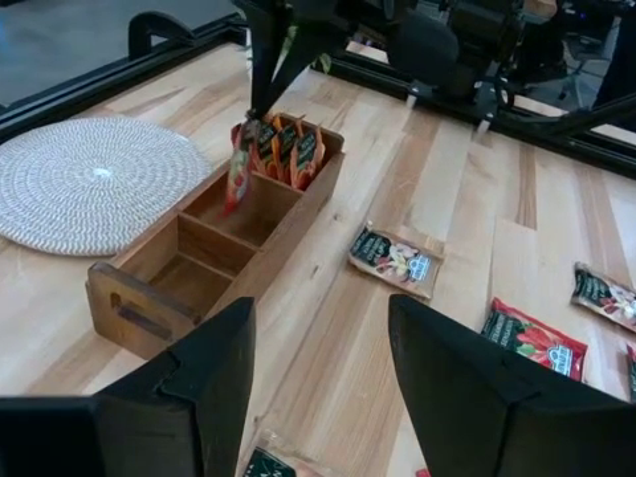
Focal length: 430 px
<question>Align with the red tea sachet at (520, 333): left or right?
A) right
B) left</question>
<answer>A) right</answer>
<question>From the fingertips, how far forward (along the gripper axis) is the red tea sachet at (520, 333)?
A) 6 cm
B) 11 cm
C) 35 cm
D) 19 cm</question>
<answer>D) 19 cm</answer>
<question>How much lateral travel brings the tool tip in line with the wooden tray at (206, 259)?
A) 7 cm to the right
B) 7 cm to the left</question>
<answer>B) 7 cm to the left</answer>
<question>How far does the camera sit from the wooden tray?
A) 224 cm
B) 32 cm
C) 117 cm
D) 61 cm</question>
<answer>B) 32 cm</answer>
<question>How far do you have to raise or lower the gripper, in its own frame, to point straight at the red tea sachet at (520, 333)?
A) 12 cm up
B) 12 cm down</question>
<answer>B) 12 cm down</answer>
